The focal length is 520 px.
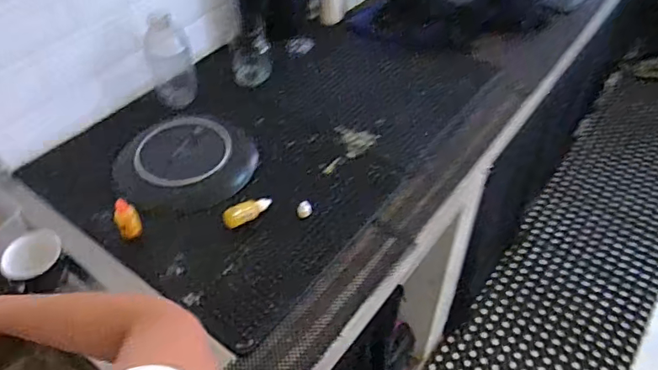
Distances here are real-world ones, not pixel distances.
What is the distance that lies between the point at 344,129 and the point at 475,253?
2.880 ft

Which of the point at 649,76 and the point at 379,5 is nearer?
the point at 379,5

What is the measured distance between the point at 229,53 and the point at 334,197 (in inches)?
16.86

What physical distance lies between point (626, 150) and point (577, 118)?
0.723ft

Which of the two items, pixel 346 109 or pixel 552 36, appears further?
pixel 552 36

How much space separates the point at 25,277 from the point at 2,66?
0.357 metres

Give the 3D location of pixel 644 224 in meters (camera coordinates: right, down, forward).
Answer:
(1.117, 0.139, 1.838)

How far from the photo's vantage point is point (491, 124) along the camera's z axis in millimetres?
1044

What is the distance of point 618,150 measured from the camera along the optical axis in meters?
2.061

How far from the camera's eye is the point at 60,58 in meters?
0.927

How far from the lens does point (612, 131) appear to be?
2.093m

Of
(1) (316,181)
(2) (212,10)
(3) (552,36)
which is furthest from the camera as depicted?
(3) (552,36)

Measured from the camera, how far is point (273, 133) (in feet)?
3.289

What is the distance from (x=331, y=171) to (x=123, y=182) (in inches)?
14.74

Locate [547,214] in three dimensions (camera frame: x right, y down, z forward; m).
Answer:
(0.805, 0.107, 1.913)

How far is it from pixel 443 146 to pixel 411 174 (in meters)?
0.101

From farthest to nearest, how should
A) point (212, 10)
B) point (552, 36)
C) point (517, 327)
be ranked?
point (517, 327) > point (552, 36) > point (212, 10)

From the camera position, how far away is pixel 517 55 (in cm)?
128.7

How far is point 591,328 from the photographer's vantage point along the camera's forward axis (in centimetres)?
162.7

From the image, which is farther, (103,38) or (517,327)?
(517,327)

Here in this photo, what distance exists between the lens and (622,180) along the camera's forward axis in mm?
1979

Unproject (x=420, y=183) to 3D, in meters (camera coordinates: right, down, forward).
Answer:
(0.165, -0.002, 0.935)

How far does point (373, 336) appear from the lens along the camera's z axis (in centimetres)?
85.3
